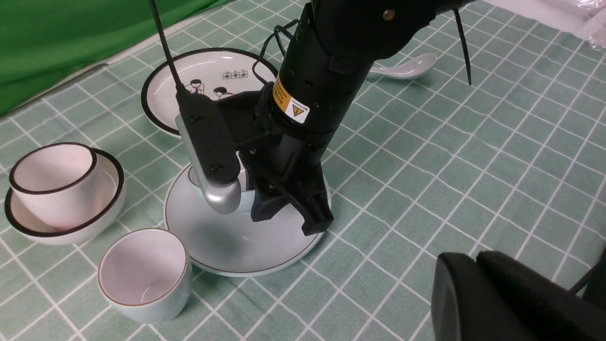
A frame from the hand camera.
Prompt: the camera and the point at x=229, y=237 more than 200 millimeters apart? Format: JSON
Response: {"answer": true}

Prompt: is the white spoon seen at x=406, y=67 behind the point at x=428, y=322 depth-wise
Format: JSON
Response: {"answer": true}

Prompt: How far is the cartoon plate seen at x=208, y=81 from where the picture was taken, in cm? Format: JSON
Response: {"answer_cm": 61.6}

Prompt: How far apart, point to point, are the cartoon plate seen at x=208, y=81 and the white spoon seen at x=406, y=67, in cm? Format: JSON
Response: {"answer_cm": 29.3}

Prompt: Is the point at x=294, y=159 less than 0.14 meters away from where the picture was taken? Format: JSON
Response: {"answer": false}

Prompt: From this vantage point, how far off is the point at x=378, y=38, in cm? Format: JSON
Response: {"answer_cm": 24.8}

